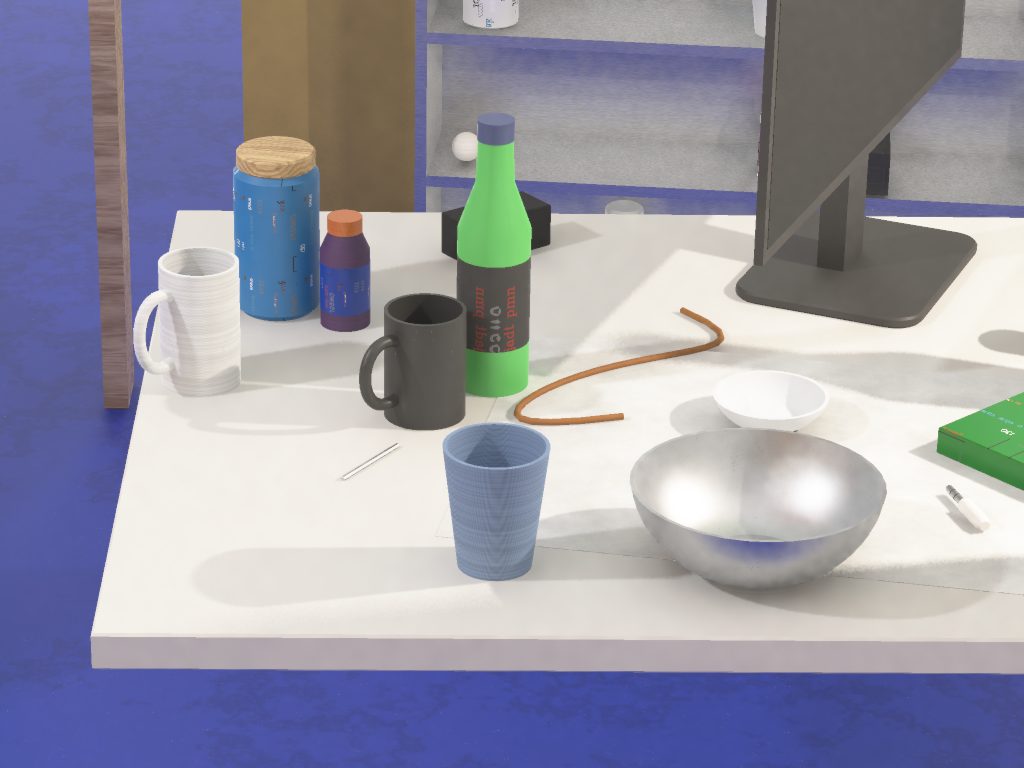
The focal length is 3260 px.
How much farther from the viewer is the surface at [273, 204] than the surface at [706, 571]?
41 cm.
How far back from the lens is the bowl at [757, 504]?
246 cm.
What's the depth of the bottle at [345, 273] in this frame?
276 cm.
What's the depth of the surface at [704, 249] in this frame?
297 cm.
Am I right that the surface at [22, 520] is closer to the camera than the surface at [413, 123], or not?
Yes.
